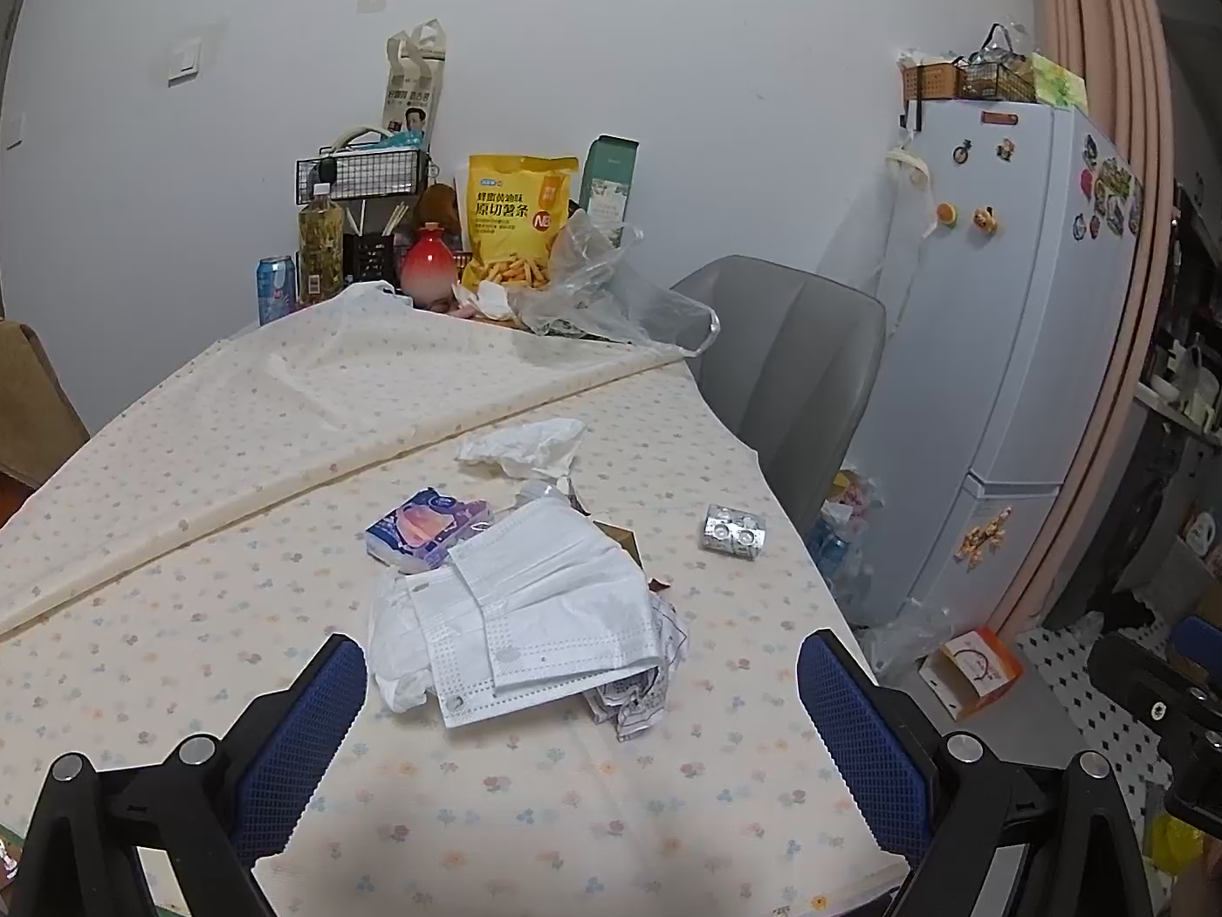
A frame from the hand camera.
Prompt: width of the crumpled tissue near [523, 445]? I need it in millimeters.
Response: 43 millimeters

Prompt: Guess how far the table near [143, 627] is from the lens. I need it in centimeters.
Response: 23.2 centimeters

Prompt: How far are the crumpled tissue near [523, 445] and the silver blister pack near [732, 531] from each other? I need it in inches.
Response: 6.5 inches

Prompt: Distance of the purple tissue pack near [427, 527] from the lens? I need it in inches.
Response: 12.9 inches

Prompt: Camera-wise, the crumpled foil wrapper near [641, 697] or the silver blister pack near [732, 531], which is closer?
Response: the crumpled foil wrapper

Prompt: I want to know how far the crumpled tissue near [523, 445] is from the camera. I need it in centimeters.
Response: 40.3 centimeters

